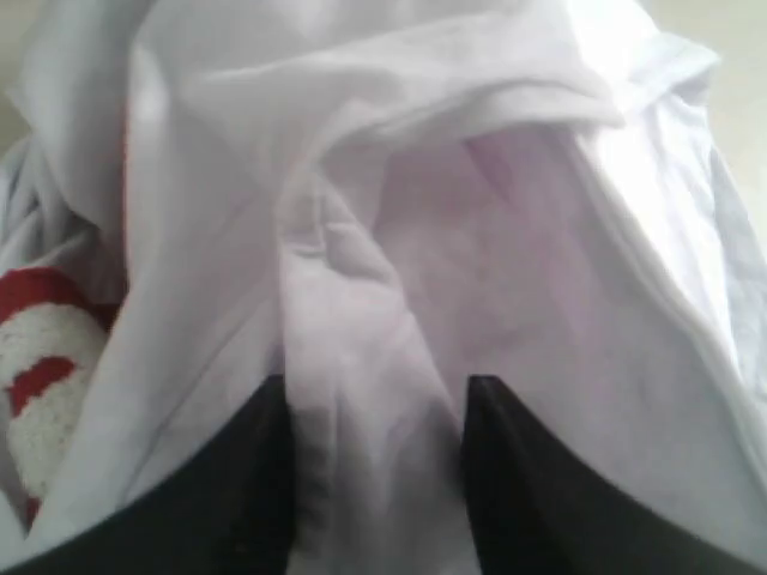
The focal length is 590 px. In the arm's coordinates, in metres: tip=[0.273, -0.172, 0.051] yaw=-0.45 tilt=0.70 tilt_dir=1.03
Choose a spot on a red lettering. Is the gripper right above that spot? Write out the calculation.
Red lettering: pixel (43, 364)
Going straight down, the gripper lands at: (389, 418)
Gap right in the image ≈ -0.079 m
Gap up in the image ≈ 0.013 m
Image right, in the arm's axes = (cos(yaw), sin(yaw)) = (cos(-0.45), sin(-0.45)) = (0.900, -0.435)
Image up, in the arm's axes = (-sin(yaw), cos(yaw)) = (0.435, 0.900)
Move = gap right * image right + gap up * image up = -0.079 * (0.900, -0.435) + 0.013 * (0.435, 0.900) = (-0.065, 0.046) m
Target = tip + move = (0.273, -0.172) + (-0.065, 0.046) = (0.208, -0.126) m
Distance to move = sqrt((-0.065)^2 + 0.046^2) = 0.080 m
Lined up (within 0.02 m)? 0.080 >= 0.02, so no
